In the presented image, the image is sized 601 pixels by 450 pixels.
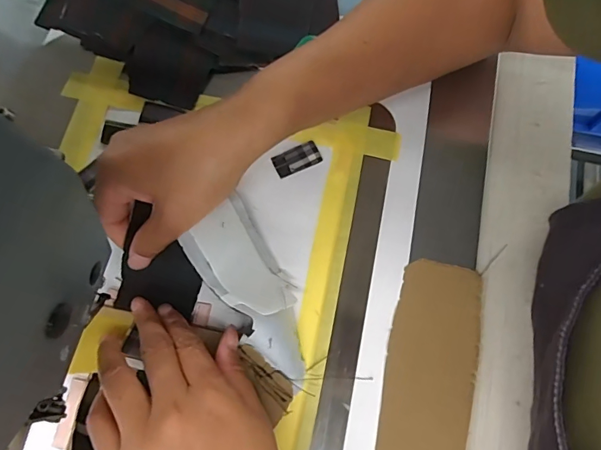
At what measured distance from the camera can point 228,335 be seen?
0.913 feet

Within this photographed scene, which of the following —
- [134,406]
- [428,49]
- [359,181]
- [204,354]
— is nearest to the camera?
[134,406]

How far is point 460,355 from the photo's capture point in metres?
0.291

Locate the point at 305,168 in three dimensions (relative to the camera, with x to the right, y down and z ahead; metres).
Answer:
(0.004, -0.044, 0.333)

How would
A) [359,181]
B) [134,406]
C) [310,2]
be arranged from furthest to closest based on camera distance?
[310,2]
[359,181]
[134,406]

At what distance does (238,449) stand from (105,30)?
321mm

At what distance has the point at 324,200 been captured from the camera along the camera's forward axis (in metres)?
0.327

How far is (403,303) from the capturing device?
30.4 cm

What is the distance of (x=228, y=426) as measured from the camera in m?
0.229

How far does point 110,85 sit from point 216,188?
0.560 feet

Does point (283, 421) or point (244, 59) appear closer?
point (283, 421)

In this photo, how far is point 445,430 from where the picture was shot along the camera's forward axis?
0.920 ft

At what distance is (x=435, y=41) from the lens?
0.931 ft

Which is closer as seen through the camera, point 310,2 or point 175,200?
point 175,200

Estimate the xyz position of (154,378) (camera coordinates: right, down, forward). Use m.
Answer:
(-0.080, 0.085, 0.243)

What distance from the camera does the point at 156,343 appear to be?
0.862 feet

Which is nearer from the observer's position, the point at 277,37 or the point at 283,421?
the point at 283,421

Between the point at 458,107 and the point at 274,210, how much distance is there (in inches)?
8.72

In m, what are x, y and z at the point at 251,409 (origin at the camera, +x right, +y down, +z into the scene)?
(-0.028, 0.104, 0.248)

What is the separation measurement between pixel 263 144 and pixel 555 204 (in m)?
0.240

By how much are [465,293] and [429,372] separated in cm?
6.0

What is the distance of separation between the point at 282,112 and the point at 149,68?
0.155 metres

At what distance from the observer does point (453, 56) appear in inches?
11.84
